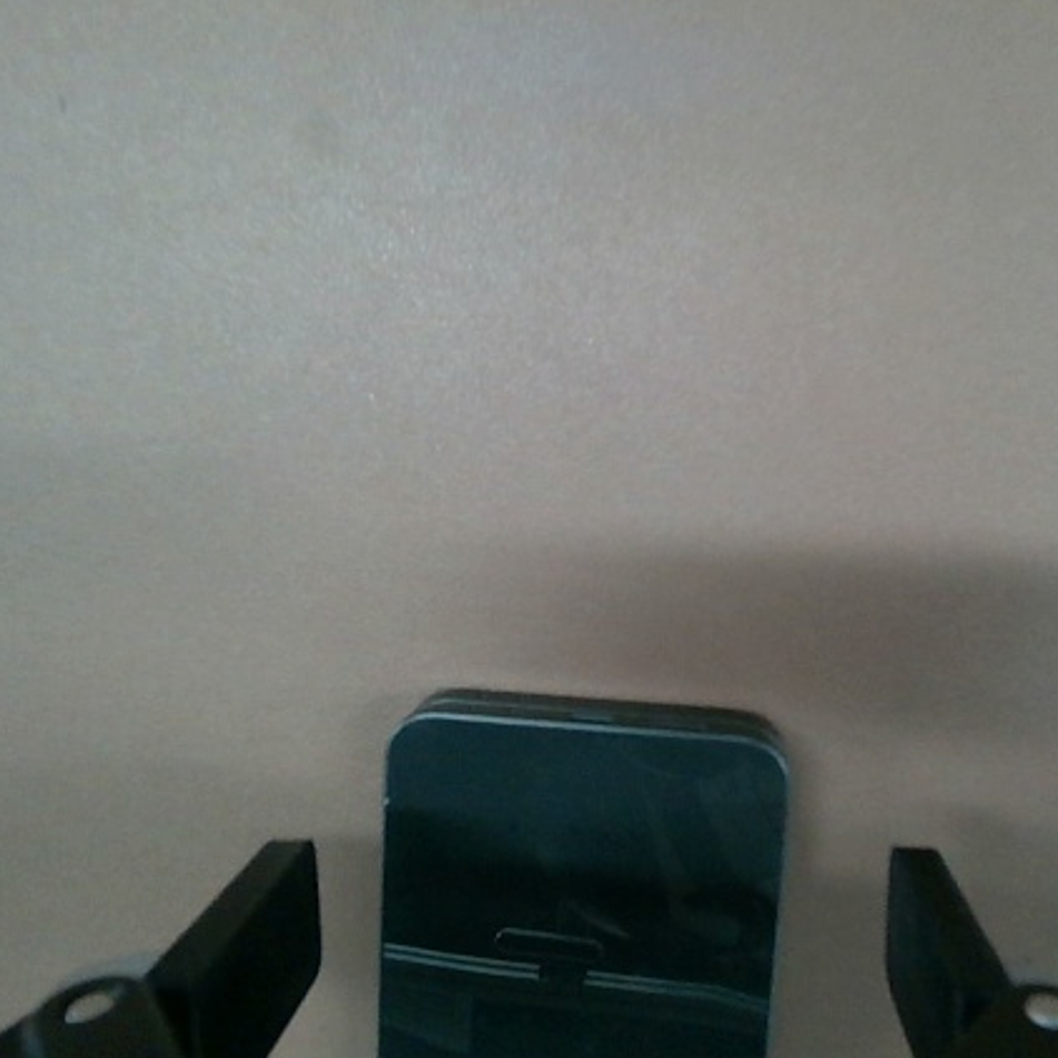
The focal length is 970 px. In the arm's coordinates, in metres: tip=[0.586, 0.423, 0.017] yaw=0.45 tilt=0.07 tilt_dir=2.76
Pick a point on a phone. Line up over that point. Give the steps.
Phone: pixel (582, 903)
Going straight down, the gripper lands at: (615, 855)
Offset right in the image ≈ -0.007 m
Offset up in the image ≈ -0.009 m
Image right, in the arm's axes = (cos(yaw), sin(yaw)) = (cos(0.45), sin(0.45)) = (0.900, 0.435)
Image up, in the arm's axes = (-sin(yaw), cos(yaw)) = (-0.435, 0.900)
Move = offset right × image right + offset up × image up = -0.007 × (0.900, 0.435) + (-0.009) × (-0.435, 0.900) = (-0.002, -0.011) m
Goal = tip + move = (0.586, 0.423) + (-0.002, -0.011) = (0.584, 0.412) m
Distance to move = √((-0.002)² + (-0.011)²) = 0.011 m
Lined up before moving (within 0.02 m)? 0.011 < 0.02, so yes
